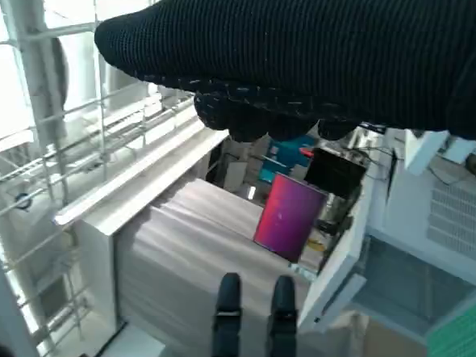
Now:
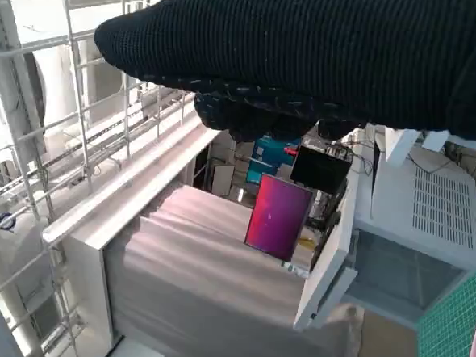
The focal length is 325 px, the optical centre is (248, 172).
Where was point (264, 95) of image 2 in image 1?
on the gripper
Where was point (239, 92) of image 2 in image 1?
on the gripper
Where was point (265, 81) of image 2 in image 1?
on the gripper
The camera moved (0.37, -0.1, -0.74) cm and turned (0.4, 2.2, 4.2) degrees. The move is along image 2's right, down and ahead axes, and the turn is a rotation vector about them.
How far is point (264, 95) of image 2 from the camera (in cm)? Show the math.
In image 1: it moves with the camera, so can't triangulate
Estimated depth ≈ 7.8 cm
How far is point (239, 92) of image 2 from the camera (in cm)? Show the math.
In image 1: it moves with the camera, so can't triangulate
Estimated depth ≈ 8.0 cm
